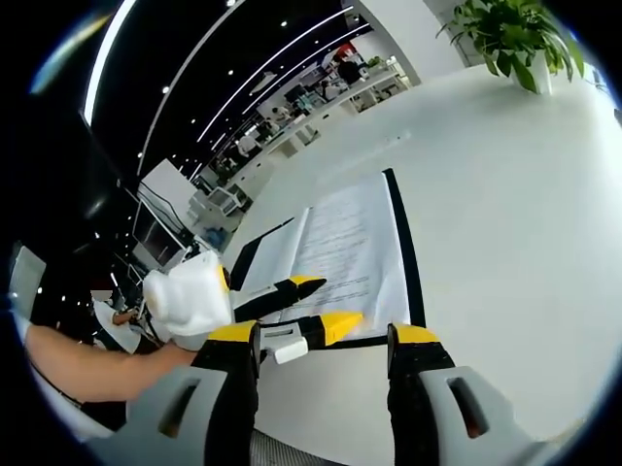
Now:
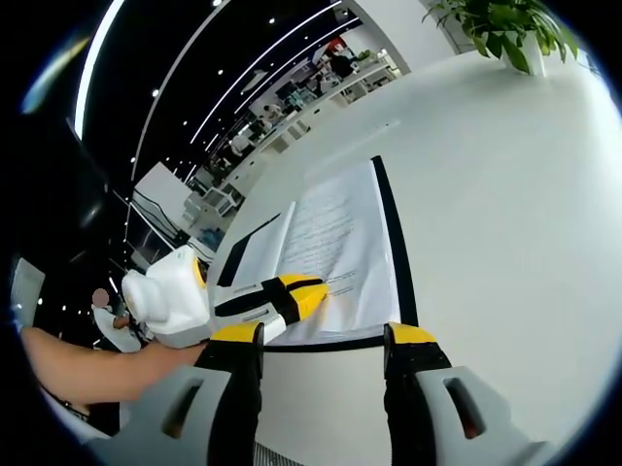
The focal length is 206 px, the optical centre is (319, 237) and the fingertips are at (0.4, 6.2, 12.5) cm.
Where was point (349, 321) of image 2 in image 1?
[366, 323]
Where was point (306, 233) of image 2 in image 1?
[321, 239]
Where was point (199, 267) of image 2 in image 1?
[224, 271]
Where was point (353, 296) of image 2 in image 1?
[368, 300]
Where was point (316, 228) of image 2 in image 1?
[331, 234]
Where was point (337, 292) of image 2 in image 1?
[352, 295]
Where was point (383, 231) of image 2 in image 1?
[395, 240]
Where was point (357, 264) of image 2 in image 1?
[371, 270]
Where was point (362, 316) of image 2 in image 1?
[379, 318]
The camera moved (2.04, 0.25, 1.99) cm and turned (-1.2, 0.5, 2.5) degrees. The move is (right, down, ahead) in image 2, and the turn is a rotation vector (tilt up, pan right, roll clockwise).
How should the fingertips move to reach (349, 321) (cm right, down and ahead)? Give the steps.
Same point in image 1: (366, 323)
Lens distortion: too large to triangulate
Depth ≈ 17.7 cm
Right of the camera ≈ 2.8 cm
Down from the camera ≈ 7.8 cm
Offset = (right, down, depth) − fingertips = (2.8, 7.8, 17.7) − (0.4, 6.2, 12.5) = (2.4, 1.6, 5.2) cm
Would the fingertips close on that exact spot? no
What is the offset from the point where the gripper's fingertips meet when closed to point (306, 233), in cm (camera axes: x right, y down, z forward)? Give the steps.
Same point in image 1: (321, 239)
Lens distortion: small
Without the rotation = (321, 239) rotated by (1.2, -0.5, -2.5) degrees = (319, 235)
Disparity in x = 319 − 306 = 13 px
Pixels from centre = 319 − 319 = 0 px
Depth = (focal length × move right − pixels from centre × move ahead) / disparity = (206 × 2.04 − 0 × 1.99) / 13 = (420.24 − 0) / 13 = 420.24 / 13 = 32.3 cm
Right of the camera = (x − centre x) × depth / focal length = (306 − 319) × 32.3 / 206 = -2.0 cm
Down from the camera = (y − centre y) × depth / focal length = (233 − 237) × 32.3 / 206 = -0.6 cm
Offset = (right, down, depth) − fingertips = (-2.0, -0.6, 32.3) − (0.4, 6.2, 12.5) = (-2.4, -6.8, 19.8) cm
Would the fingertips close on that exact spot? no
